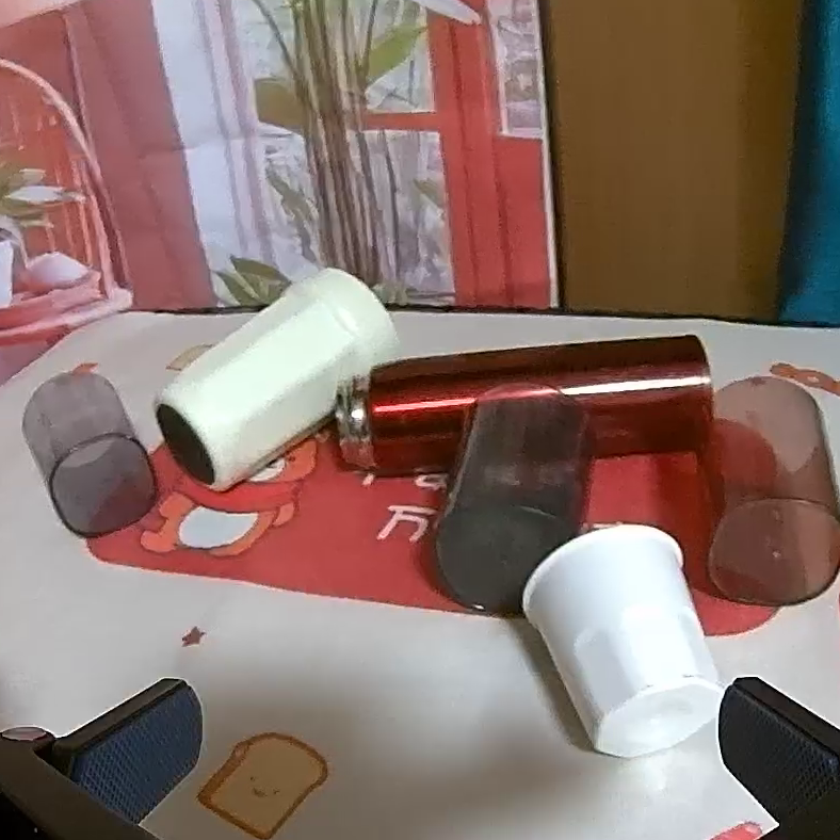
If the robot picked up the worktop near (392, 712) and carried it over to the dark tumbler near (515, 520), would it move up or down in the image?
=> Up.
Which side of the image would the worktop near (392, 712) move toward on its way to the small white cup near (622, 643), the left or the right?
=> Right.
In camera terms, the target is the small white cup near (622, 643): what left/right, up/down and forward/back move should the dark tumbler near (515, 520) make to get there?
=> Right: 3 cm, down: 4 cm and back: 6 cm.
